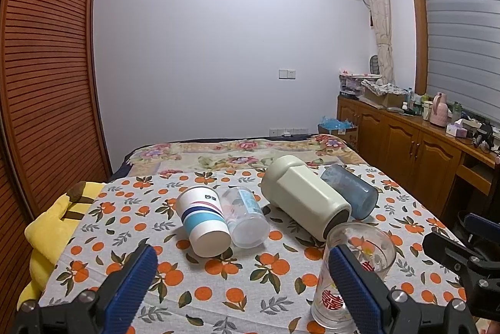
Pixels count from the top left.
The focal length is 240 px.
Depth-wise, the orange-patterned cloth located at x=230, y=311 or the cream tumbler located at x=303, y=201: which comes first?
The orange-patterned cloth.
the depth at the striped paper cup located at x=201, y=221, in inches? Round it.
About 11 inches.
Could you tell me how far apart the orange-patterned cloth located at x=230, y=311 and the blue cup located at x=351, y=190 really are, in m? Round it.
About 0.27 meters.
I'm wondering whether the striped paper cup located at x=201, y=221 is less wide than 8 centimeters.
Yes.
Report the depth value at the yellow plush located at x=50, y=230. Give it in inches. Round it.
About 16 inches.
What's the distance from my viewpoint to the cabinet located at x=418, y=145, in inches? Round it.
About 50 inches.
